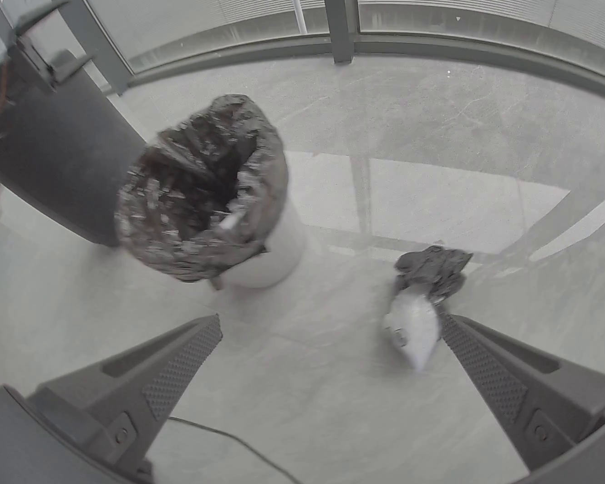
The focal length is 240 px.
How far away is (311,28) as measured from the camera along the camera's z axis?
70.2 cm

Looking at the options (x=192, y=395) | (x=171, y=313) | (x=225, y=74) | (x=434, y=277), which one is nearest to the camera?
(x=434, y=277)

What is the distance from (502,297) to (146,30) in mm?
1780

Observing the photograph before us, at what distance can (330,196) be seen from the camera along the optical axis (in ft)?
1.574

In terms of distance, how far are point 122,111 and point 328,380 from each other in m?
1.562

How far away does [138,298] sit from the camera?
1.676ft

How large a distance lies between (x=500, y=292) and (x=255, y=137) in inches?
17.68

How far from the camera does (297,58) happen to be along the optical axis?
766 mm

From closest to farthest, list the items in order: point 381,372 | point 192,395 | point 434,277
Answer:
point 434,277 < point 381,372 < point 192,395

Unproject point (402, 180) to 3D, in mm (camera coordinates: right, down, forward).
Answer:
(207, -125, 450)

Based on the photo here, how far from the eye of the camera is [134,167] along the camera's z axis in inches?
11.88

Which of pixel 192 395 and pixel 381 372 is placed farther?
pixel 192 395

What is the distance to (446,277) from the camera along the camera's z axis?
28.2cm

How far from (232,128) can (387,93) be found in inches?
20.09

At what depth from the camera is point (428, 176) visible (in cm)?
43.6

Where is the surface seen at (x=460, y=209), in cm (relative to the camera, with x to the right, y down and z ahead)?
(30.6, -5.5, 39.2)

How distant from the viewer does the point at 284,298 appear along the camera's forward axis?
16.76 inches

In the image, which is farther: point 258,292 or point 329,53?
point 329,53

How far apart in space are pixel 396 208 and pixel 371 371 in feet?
0.961

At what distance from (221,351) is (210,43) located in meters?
1.267

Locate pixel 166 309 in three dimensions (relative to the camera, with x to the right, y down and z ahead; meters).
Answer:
(-0.293, 0.153, 0.479)

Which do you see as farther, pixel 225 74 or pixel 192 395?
pixel 225 74

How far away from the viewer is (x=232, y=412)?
370 mm
